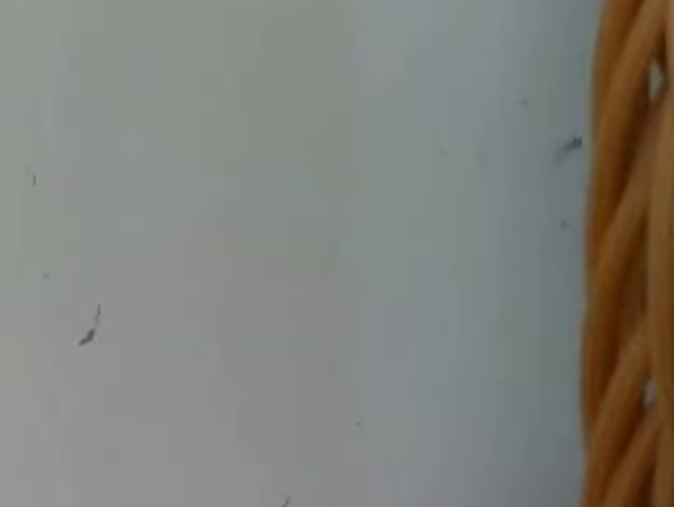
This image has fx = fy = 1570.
Taking 10 cm as the threshold, is the spot at 505,263 beyond it from the camera?
=> Yes.
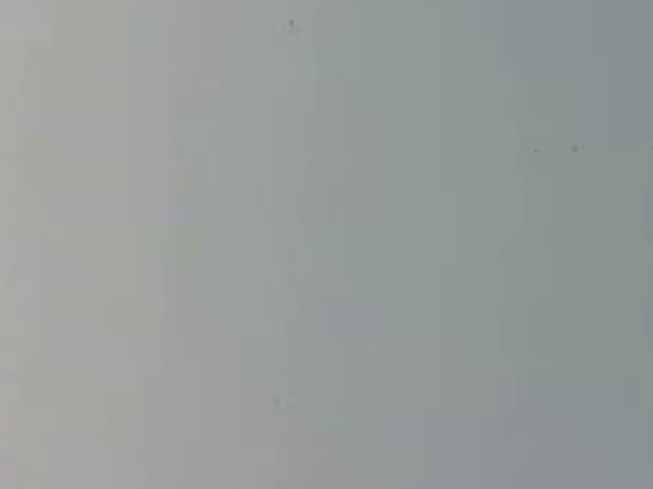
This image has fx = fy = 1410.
Taking 30 cm as the threshold, is the spot at 176,104 beyond it from the camera?
=> Yes.
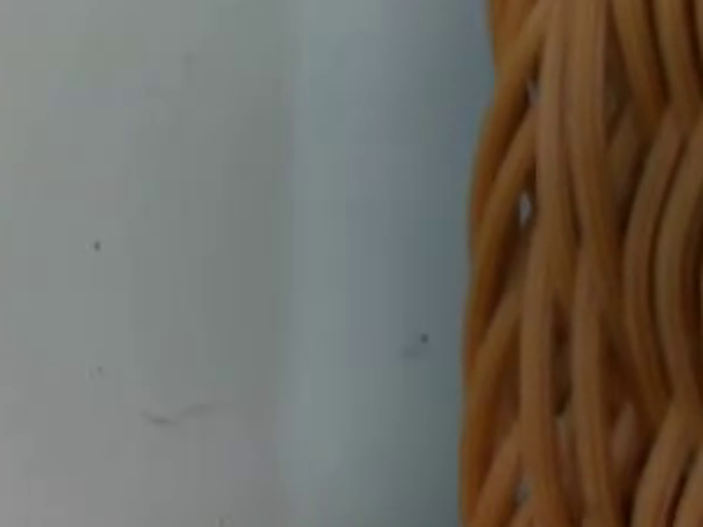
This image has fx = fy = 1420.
Taking 20 cm as the threshold, is the spot at 701,284 beyond it from the camera?
=> No.
